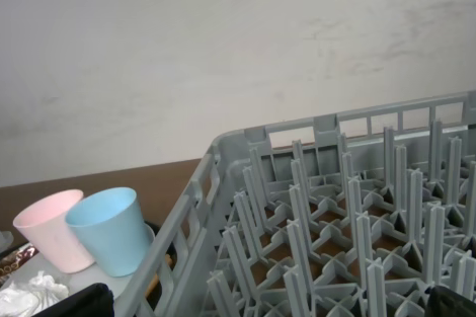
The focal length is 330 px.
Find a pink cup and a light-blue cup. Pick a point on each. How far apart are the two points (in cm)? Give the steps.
Pink cup: pixel (40, 229), depth ≈ 35.7 cm
Light-blue cup: pixel (104, 221), depth ≈ 33.1 cm
Offset in the image plane ≈ 8.6 cm
Depth offset = 35.7 - 33.1 = 2.6 cm
Total distance = √(offset in the image plane² + depth offset²) = √(8.6² + 2.6²) = 9.0 cm
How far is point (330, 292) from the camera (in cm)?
28.4
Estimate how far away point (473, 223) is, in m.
0.300
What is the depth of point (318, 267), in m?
0.317
